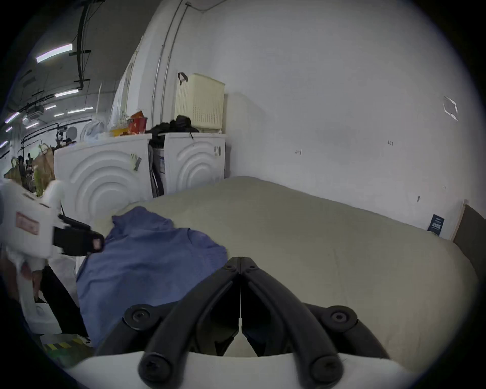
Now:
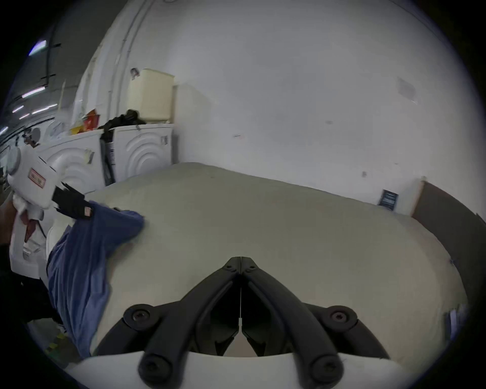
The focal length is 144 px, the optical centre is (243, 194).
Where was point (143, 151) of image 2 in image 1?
[196, 161]
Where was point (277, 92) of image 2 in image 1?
[340, 108]
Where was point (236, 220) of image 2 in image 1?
[328, 254]
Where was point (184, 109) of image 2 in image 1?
[238, 119]
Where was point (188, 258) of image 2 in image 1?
hidden
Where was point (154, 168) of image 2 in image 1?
[205, 180]
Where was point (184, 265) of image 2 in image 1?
hidden
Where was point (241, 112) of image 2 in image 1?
[303, 127]
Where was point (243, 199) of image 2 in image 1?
[322, 226]
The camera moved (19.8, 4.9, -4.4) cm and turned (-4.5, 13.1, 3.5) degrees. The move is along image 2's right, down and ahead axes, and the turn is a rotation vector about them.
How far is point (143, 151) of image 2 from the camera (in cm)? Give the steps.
In image 1: (196, 161)
Lens distortion: too large to triangulate
Depth by eye ≈ 91.1 cm
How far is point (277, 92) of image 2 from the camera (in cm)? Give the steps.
In image 1: (340, 108)
Lens distortion: too large to triangulate
Depth by eye ≈ 80.8 cm
